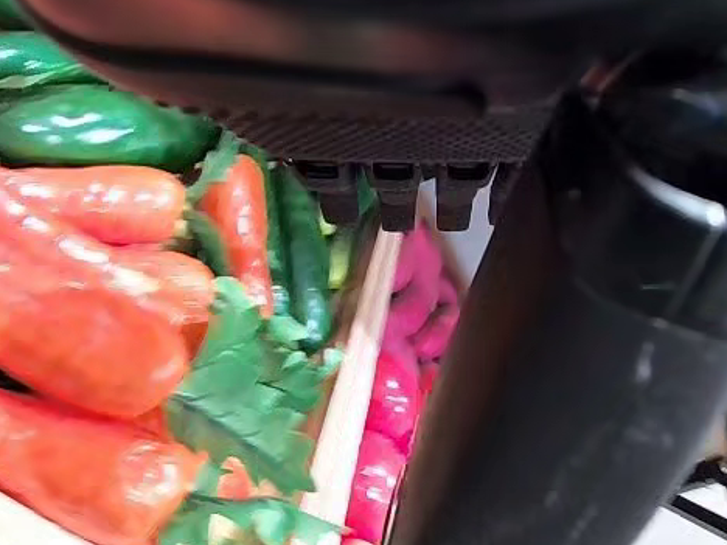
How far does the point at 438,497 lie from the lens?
2.96 inches

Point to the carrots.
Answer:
(52, 329)

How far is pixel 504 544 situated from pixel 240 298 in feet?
0.60

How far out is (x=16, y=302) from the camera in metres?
0.17

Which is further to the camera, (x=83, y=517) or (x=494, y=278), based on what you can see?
(x=83, y=517)

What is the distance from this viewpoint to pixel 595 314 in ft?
0.17

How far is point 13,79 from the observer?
235 mm

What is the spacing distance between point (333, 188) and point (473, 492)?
0.260ft

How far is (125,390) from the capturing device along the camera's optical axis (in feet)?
0.60

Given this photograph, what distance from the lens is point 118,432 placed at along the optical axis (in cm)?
18.3

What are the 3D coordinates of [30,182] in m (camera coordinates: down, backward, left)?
(-0.036, -0.214, 0.134)

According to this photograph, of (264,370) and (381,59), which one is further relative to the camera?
(264,370)

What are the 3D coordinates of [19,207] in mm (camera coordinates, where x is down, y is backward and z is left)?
(-23, -189, 122)

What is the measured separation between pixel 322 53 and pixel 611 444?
0.06m

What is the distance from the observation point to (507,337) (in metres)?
0.06

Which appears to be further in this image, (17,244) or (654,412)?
(17,244)

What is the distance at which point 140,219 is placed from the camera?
25.0 cm

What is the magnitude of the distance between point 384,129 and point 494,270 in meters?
0.03
